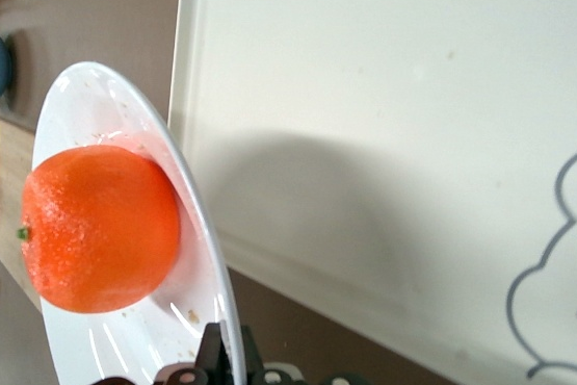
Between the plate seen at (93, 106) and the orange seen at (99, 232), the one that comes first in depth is the orange.
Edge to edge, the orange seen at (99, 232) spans 6 cm.
